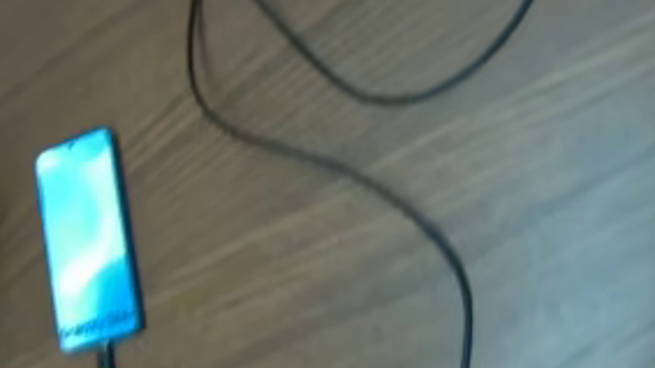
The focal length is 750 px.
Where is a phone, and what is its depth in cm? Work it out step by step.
Position in the image: (79, 172)
Endpoints: (73, 139), (103, 343)
Span in pixels = √((103 - 73)² + (343 - 139)²) = 206 px
Real span ≈ 15.8 cm
Distance from the camera = focal length × real span / span in pixels = 750 × 15.8 / 206 = 57.5 cm
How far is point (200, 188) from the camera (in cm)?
53.7
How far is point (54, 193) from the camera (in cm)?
57.2
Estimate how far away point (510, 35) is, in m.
0.468
